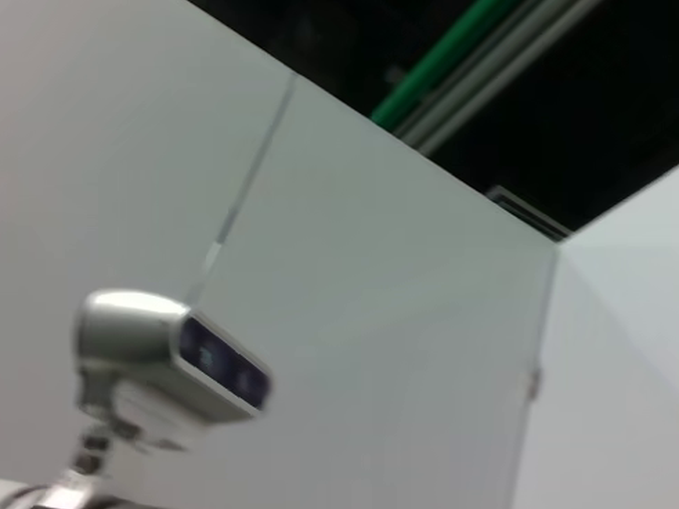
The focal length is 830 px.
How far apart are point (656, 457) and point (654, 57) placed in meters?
1.814

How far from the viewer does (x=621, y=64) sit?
2.292 metres

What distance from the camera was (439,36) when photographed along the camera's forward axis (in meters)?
2.472

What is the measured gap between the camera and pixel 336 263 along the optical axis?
0.856m

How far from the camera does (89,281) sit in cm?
72.4

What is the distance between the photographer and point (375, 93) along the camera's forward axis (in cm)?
257.3

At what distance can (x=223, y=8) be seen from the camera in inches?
102.75

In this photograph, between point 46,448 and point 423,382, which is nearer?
point 46,448

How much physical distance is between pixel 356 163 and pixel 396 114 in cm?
160.1

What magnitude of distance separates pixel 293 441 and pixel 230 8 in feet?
6.881

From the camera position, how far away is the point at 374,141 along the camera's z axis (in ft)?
3.106

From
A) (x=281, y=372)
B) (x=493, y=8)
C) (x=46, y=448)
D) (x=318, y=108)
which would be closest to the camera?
(x=46, y=448)

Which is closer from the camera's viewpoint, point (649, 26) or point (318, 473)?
point (318, 473)

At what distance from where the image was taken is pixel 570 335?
3.000 feet

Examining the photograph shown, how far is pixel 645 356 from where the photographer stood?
2.564 feet

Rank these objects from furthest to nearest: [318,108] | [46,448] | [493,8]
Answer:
1. [493,8]
2. [318,108]
3. [46,448]

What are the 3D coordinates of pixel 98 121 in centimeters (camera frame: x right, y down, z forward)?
(-22.0, -12.3, 78.2)

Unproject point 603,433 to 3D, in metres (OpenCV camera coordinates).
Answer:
(0.248, 0.168, 0.780)

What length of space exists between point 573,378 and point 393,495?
0.758 feet

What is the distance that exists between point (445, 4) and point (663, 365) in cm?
190.4

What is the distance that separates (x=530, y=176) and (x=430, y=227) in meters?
1.838

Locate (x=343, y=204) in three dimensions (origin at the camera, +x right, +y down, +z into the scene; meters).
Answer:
(0.004, -0.054, 0.890)

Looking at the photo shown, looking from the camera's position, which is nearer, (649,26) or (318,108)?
(318,108)
